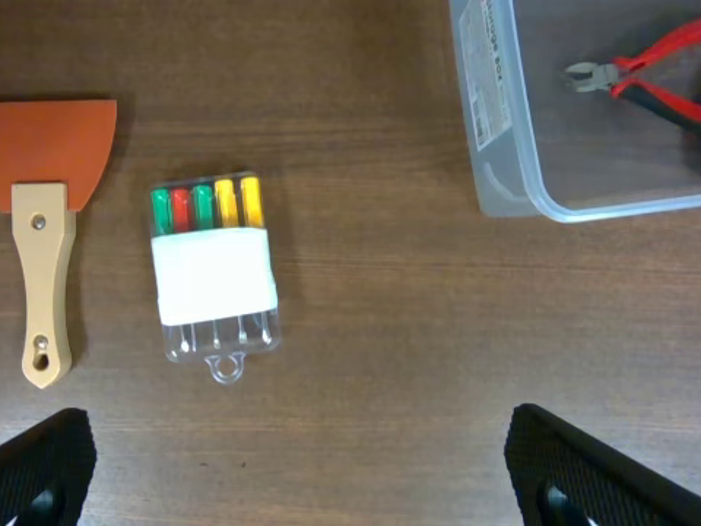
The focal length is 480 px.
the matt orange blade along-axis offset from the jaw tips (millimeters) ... 231
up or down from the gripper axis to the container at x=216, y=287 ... down
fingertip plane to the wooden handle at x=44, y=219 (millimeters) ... 209
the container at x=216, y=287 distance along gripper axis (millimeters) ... 177
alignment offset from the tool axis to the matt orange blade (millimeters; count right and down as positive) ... -168, -11
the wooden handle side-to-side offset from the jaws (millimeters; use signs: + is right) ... -163
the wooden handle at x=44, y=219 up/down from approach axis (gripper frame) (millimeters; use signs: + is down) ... 34
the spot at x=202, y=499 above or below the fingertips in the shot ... below
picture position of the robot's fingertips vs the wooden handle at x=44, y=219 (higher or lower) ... lower
